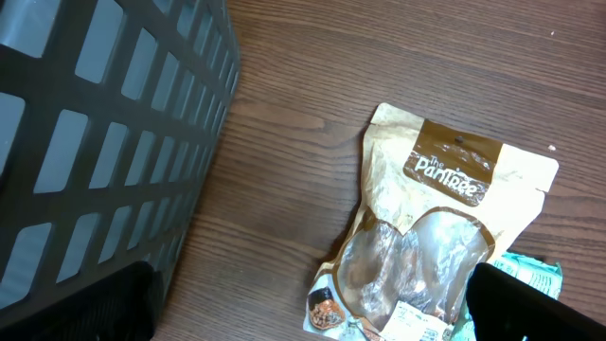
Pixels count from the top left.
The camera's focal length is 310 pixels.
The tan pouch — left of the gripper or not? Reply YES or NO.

NO.

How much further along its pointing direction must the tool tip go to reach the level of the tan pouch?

Approximately 171 mm.

